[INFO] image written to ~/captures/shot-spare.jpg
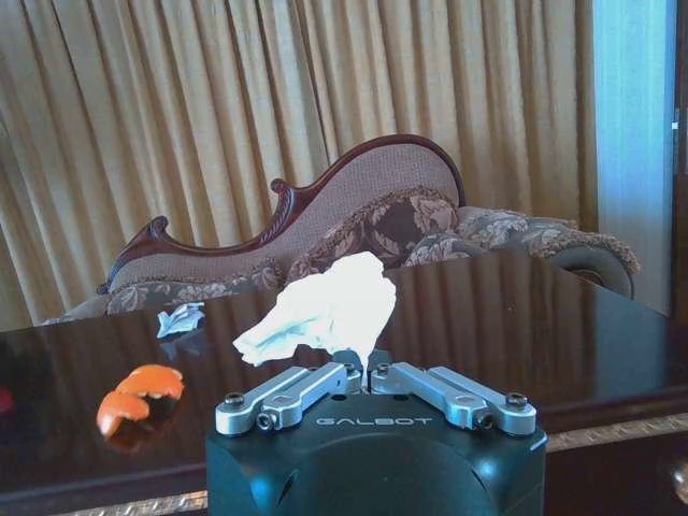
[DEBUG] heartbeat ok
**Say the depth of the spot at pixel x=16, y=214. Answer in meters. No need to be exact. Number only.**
2.4

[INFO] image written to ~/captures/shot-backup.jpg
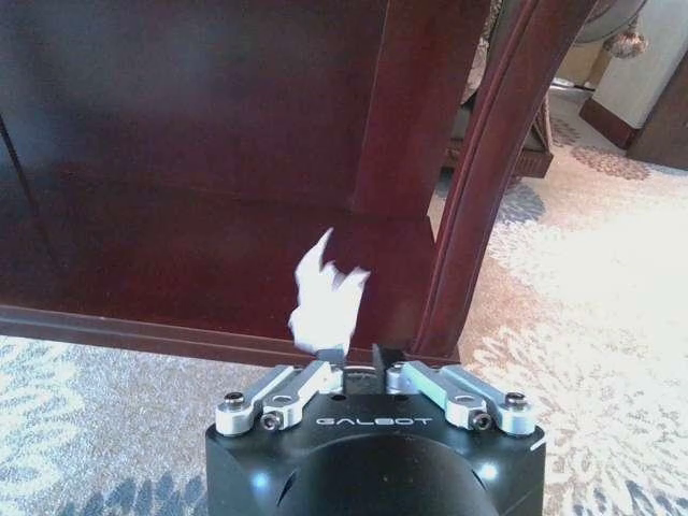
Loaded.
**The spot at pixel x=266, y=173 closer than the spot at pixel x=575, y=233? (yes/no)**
Yes

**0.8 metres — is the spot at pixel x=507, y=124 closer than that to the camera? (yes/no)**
Yes

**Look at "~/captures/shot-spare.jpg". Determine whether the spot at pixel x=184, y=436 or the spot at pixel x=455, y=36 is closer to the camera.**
spot at pixel x=184, y=436

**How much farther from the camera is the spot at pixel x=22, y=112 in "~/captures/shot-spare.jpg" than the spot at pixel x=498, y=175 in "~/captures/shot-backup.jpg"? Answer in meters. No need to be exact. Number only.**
1.7

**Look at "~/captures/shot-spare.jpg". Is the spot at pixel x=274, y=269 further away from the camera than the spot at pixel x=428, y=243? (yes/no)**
Yes

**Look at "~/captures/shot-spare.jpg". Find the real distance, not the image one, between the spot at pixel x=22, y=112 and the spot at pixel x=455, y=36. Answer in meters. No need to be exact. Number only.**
2.4

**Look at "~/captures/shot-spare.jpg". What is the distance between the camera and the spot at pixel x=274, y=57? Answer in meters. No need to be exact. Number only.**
2.2

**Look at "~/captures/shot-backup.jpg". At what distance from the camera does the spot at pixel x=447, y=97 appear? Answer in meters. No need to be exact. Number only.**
0.8

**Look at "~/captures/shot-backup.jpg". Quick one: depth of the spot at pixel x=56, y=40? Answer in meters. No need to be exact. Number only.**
0.8

